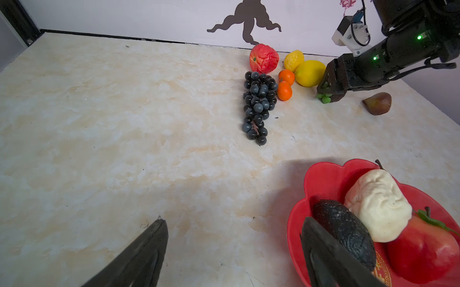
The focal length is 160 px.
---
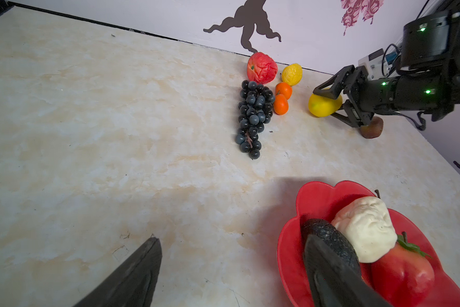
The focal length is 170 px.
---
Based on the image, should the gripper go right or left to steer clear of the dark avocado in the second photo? Left.
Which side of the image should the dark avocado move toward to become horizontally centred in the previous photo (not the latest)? Left.
